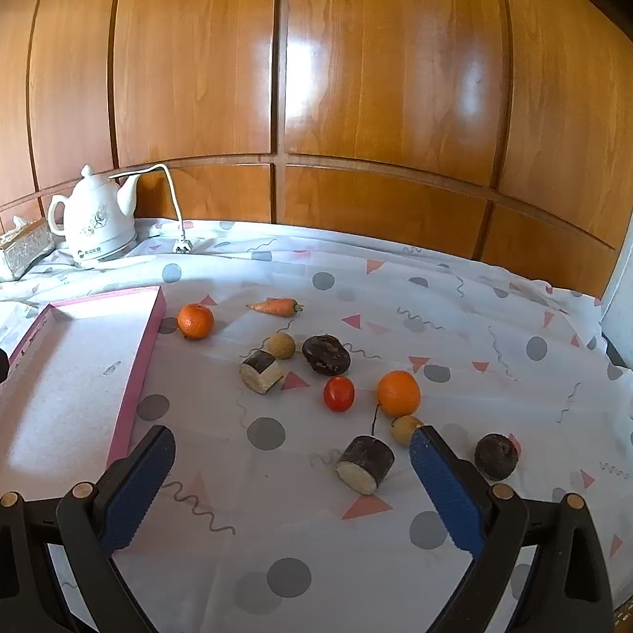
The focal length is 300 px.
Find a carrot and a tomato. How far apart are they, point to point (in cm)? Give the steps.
Carrot: at (274, 306), depth: about 34.7 cm
Tomato: at (340, 390), depth: about 24.1 cm
Gap in the image plane: about 9.9 cm
Depth gap = 34.7 - 24.1 = 10.6 cm
Straight-line distance = sqrt(gap in the image plane^2 + depth gap^2) = sqrt(9.9^2 + 10.6^2) = 14.5 cm
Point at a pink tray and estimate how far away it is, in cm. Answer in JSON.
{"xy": [50, 429], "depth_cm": 20.1}
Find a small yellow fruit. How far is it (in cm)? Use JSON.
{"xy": [404, 425], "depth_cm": 21.7}
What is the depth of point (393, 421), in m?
0.241
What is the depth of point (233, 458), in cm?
20.8
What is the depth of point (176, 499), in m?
0.177
